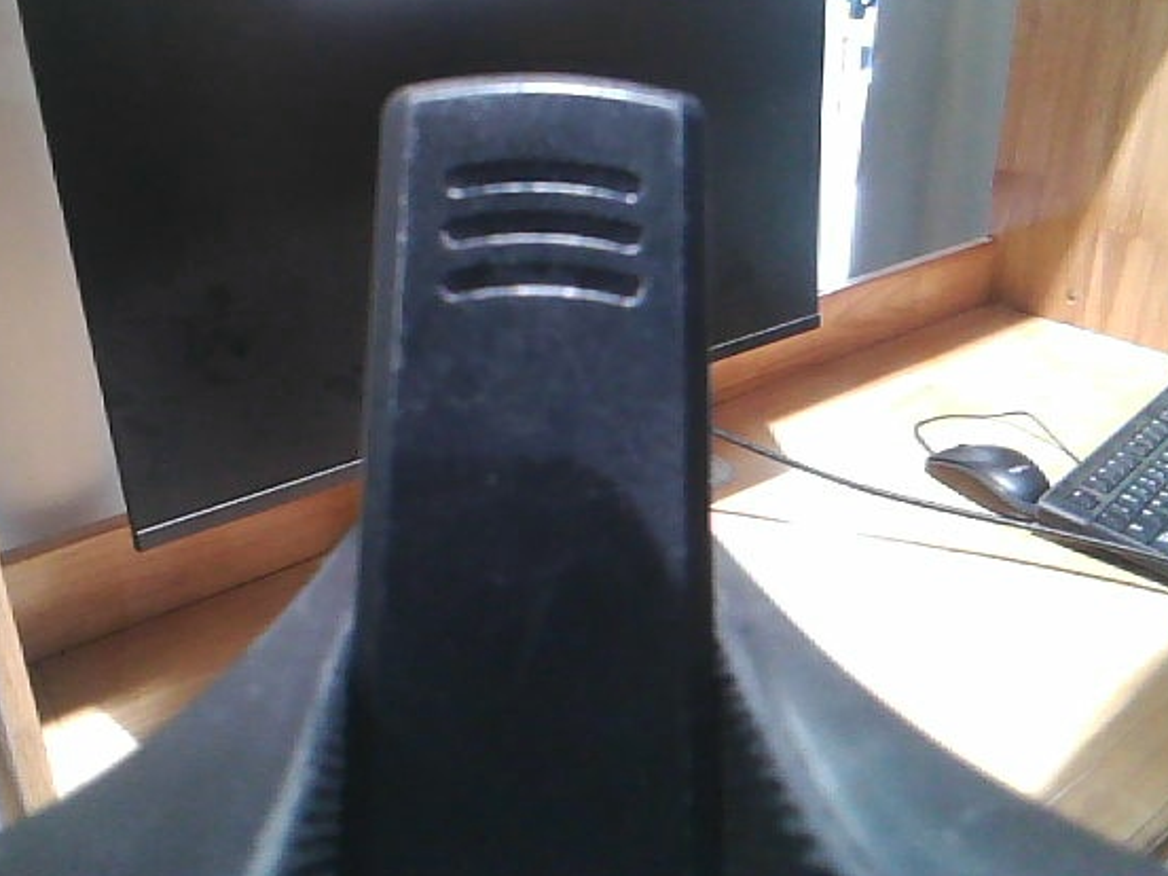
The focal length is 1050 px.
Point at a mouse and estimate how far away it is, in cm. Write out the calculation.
Pixel: (984, 472)
Edge pixels: (945, 451), (1038, 497)
Span in pixels = √((1038 − 945)² + (497 − 451)²) = 104 px
Physical span ≈ 8.2 cm
Depth = focal length × physical span / span in pixels = 1050 × 8.2 / 104 = 82.8 cm
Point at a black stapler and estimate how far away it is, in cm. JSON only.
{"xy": [534, 400], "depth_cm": 9.9}
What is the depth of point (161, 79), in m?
0.528
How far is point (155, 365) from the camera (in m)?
0.561
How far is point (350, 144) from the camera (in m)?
0.591
